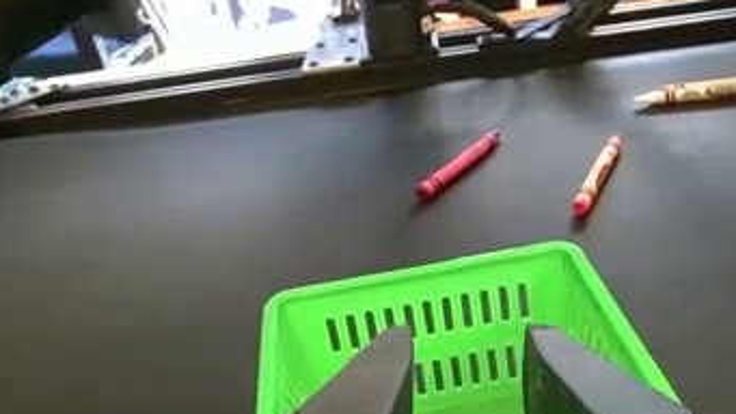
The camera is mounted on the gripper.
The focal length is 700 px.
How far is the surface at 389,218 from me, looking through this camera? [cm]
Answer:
Maybe 40.2 cm.
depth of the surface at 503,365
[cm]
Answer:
About 26.6 cm.
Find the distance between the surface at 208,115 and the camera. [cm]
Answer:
It's 58.8 cm away.
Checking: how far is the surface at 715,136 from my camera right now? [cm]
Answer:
The surface at 715,136 sits about 42.7 cm away.
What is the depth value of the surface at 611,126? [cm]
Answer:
I'd estimate 46.0 cm.
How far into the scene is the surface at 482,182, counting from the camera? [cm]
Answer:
Looks like 42.3 cm.
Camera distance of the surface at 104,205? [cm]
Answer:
Around 47.2 cm.
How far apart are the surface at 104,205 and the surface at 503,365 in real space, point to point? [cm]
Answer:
Just about 31.4 cm.
